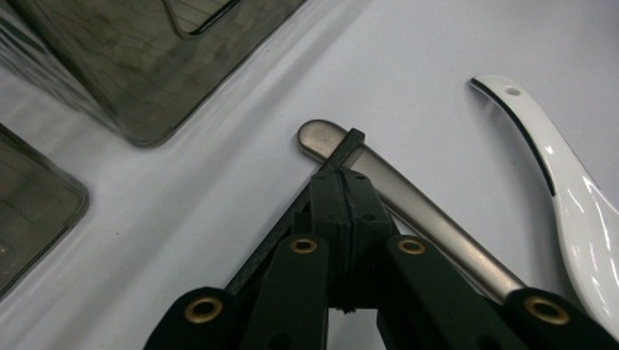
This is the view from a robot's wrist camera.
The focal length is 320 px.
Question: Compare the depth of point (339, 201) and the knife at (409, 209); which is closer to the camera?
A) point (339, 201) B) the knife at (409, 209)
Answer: A

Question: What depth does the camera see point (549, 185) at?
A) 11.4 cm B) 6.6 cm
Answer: A

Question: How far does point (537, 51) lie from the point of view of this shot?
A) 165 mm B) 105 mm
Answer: A

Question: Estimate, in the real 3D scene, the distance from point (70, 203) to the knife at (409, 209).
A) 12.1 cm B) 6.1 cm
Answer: A

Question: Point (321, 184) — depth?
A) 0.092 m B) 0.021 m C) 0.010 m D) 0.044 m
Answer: A

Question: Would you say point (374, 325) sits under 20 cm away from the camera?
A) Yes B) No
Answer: A

